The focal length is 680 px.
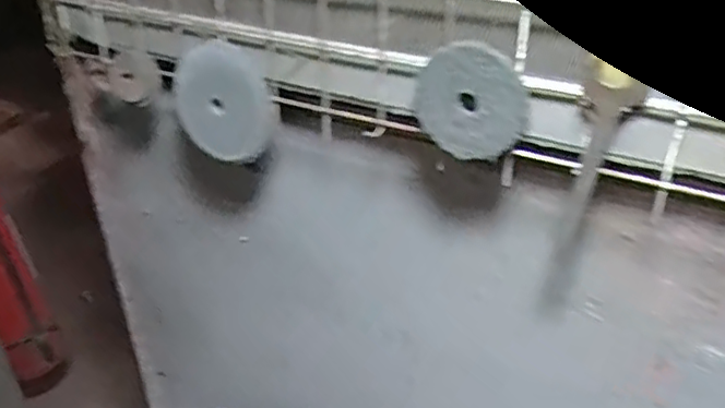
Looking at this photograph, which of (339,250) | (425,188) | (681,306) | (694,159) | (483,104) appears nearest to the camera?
(694,159)

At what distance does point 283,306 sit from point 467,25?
17.49 inches

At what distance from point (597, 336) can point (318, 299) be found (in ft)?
1.023

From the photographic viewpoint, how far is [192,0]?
0.610m

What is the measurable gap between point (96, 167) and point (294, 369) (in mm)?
345

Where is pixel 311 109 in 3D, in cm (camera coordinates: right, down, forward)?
(-4.4, -8.1, 58.3)

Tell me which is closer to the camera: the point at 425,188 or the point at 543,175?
the point at 543,175

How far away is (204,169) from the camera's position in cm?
73.8

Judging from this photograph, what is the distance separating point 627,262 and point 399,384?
0.317 meters

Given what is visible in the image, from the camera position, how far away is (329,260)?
74.4 cm

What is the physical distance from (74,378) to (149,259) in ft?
4.455

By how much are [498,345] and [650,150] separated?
0.292 metres

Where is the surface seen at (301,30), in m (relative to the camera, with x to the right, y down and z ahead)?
(-0.051, -0.146, 0.567)

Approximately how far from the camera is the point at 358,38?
540 mm

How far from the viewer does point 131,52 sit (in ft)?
2.137

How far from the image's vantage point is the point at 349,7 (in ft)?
1.716

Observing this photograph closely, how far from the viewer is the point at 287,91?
594mm

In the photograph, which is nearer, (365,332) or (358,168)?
(358,168)

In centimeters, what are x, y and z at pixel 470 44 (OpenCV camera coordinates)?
(7.7, -11.4, 48.2)

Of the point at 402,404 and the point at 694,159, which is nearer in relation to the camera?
the point at 694,159

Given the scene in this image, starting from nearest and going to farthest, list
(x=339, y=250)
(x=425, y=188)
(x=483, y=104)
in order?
(x=483, y=104), (x=425, y=188), (x=339, y=250)

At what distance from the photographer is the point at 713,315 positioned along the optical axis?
545 millimetres

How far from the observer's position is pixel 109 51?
69.5cm
